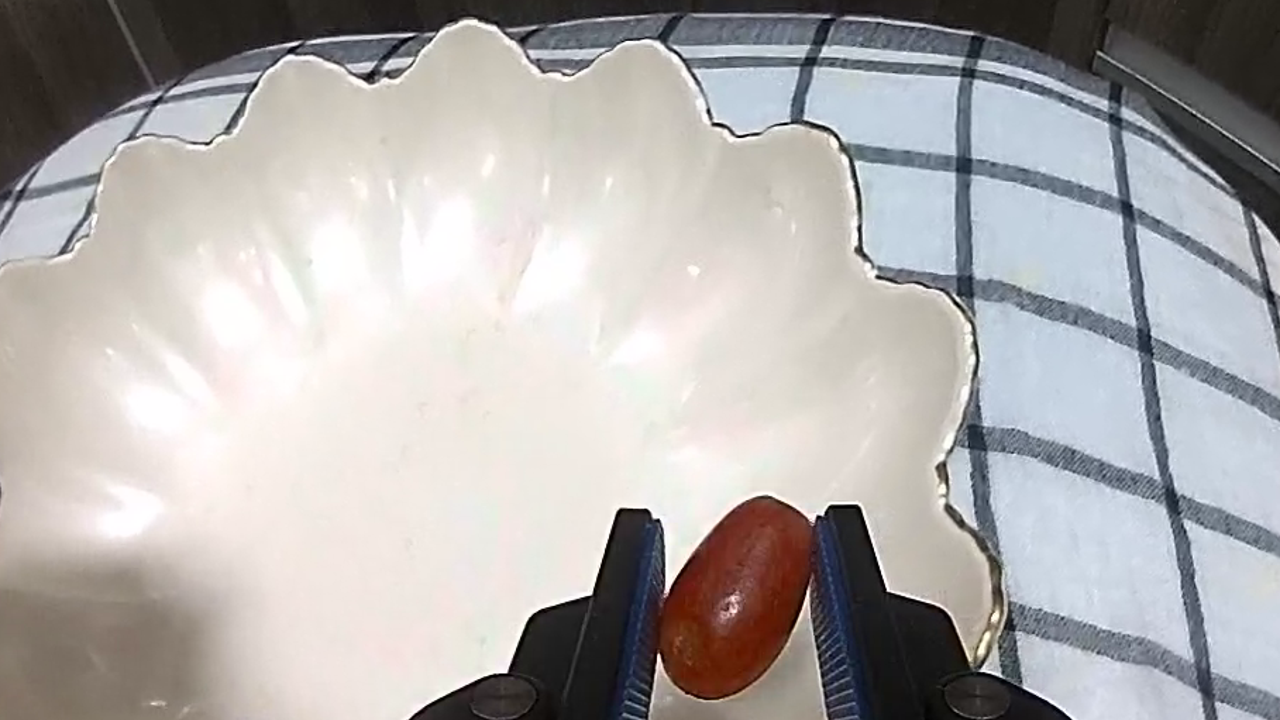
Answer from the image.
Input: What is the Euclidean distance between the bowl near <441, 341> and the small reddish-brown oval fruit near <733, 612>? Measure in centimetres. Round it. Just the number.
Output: 18
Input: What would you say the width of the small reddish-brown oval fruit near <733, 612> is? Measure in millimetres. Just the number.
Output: 18
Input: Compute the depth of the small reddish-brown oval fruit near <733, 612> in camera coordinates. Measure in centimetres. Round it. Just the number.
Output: 11
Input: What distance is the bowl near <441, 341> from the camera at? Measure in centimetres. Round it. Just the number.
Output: 26
